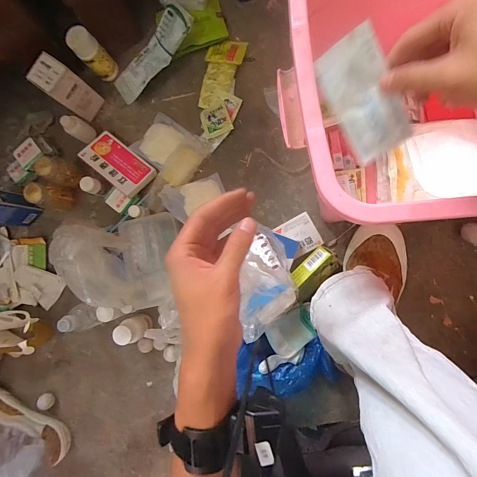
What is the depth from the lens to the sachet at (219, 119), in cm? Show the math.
Edges: (201, 127), (229, 116)
Actual size across the line of sight: about 6.2 cm
Size in pixels = sqrt((229 - 201)^2 + (127 - 116)^2) = 30 px
Focal length: about 280 px
Depth = focal length * actual size / size in pixels = 280 * 6.2 / 30 = 57.9 cm
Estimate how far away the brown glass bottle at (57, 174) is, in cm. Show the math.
Edges: (35, 162), (80, 179)
Actual size across the line of sight: about 9.7 cm
Size in pixels = sqrt((80 - 35)^2 + (179 - 162)^2) = 48 px
Depth = focal length * actual size / size in pixels = 280 * 9.7 / 48 = 56.6 cm
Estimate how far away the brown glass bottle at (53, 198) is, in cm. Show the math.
Edges: (22, 190), (76, 202)
Actual size across the line of sight: about 11.2 cm
Size in pixels = sqrt((76 - 22)^2 + (202 - 190)^2) = 55 px
Depth = focal length * actual size / size in pixels = 280 * 11.2 / 55 = 57.0 cm
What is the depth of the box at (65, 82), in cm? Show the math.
Edges: (34, 63), (99, 111)
Actual size across the line of sight: about 16.3 cm
Size in pixels = sqrt((99 - 34)^2 + (111 - 63)^2) = 81 px
Depth = focal length * actual size / size in pixels = 280 * 16.3 / 81 = 56.3 cm
